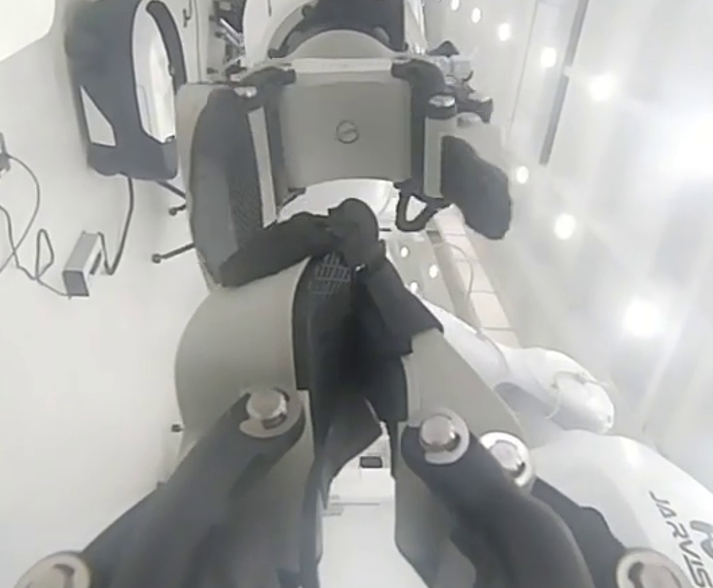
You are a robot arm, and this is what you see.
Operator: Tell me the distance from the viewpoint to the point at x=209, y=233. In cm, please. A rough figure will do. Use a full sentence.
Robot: The distance between the lens and the point at x=209, y=233 is 18 cm.
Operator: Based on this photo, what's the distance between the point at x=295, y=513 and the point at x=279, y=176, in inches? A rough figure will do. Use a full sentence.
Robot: distance from the point at x=295, y=513 to the point at x=279, y=176 is roughly 5 in
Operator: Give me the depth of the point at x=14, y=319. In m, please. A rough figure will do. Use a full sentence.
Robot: The camera sees the point at x=14, y=319 at a depth of 1.89 m.
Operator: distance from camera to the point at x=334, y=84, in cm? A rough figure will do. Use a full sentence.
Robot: In this image, the depth of the point at x=334, y=84 is roughly 20 cm.
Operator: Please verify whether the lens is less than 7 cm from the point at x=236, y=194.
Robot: no
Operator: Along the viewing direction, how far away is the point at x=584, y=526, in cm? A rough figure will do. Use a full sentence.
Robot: Along the camera's viewing axis, the point at x=584, y=526 is 8 cm out.
